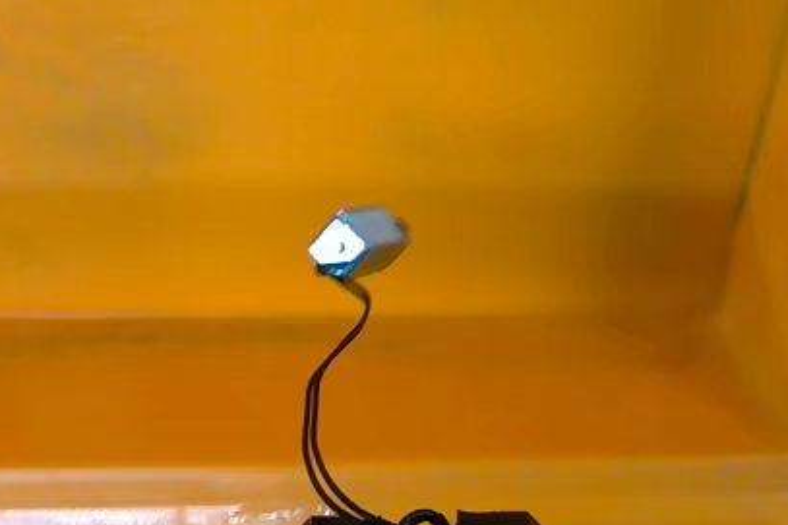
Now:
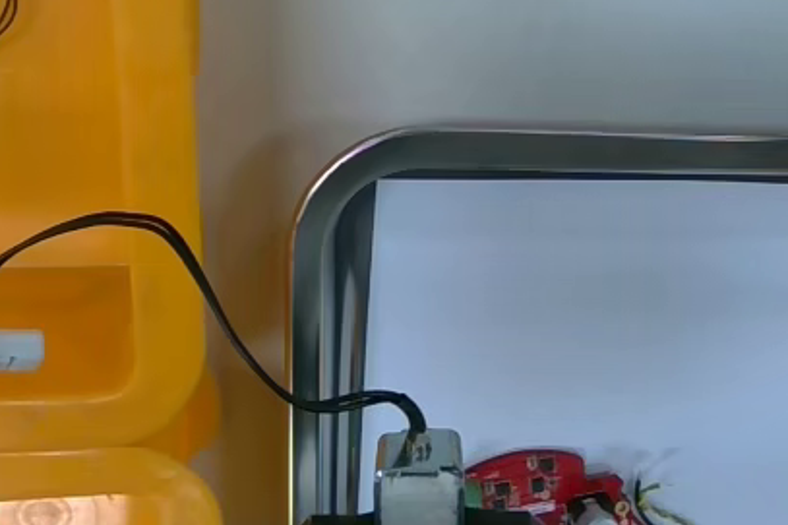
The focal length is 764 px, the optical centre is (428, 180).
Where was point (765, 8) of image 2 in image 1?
out of view
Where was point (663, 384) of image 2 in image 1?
out of view
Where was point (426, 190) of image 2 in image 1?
out of view
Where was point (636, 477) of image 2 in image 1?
out of view
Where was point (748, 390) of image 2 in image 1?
out of view
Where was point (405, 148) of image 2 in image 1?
out of view
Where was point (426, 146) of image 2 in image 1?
out of view
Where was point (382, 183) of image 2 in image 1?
out of view
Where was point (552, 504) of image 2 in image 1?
out of view
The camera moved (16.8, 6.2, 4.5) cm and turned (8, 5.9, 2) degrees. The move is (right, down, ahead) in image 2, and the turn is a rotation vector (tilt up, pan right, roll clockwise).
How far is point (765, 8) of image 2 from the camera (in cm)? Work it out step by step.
Match in image 1: out of view, so can't triangulate
Depth by eye ≈ 25.6 cm
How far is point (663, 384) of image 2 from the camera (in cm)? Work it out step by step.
Match in image 1: out of view, so can't triangulate
Depth by eye ≈ 29.5 cm
